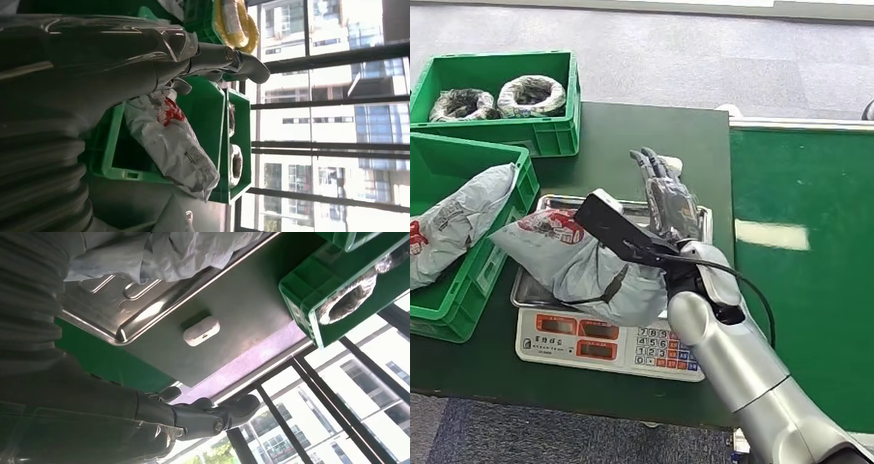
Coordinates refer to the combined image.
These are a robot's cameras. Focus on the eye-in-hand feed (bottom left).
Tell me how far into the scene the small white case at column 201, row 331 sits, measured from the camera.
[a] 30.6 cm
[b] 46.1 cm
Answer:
[b] 46.1 cm
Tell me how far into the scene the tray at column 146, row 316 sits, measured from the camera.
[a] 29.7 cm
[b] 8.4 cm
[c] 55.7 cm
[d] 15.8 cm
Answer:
[a] 29.7 cm
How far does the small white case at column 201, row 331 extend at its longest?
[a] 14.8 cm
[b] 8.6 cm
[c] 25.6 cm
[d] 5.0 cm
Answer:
[b] 8.6 cm
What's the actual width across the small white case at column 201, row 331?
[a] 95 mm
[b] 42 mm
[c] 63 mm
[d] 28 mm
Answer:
[b] 42 mm
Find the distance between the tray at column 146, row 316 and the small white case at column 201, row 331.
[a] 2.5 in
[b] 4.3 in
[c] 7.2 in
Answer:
[c] 7.2 in
